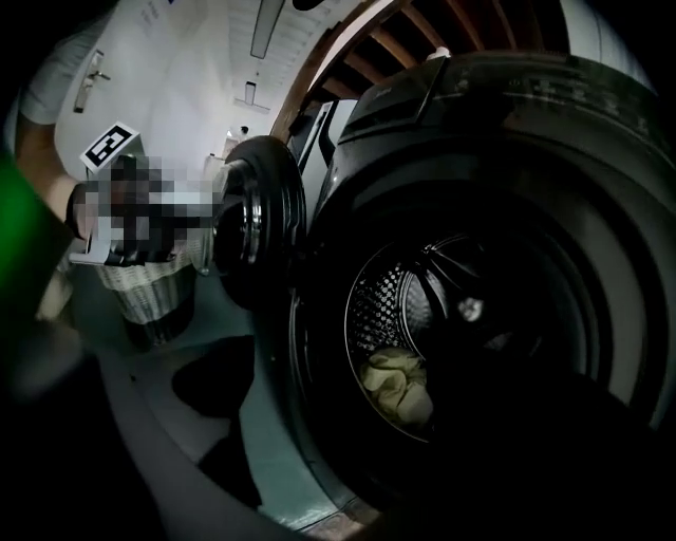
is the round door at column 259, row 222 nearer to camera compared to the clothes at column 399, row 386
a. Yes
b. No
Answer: b
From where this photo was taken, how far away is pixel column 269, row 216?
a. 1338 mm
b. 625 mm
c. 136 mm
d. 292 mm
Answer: d
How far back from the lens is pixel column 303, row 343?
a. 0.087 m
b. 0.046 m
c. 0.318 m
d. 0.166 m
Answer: c
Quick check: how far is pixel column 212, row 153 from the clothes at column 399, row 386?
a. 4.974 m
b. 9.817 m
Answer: a
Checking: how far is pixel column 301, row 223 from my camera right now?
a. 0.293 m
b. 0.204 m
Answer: a
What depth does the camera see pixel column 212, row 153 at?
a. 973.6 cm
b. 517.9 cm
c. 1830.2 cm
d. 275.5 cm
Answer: d
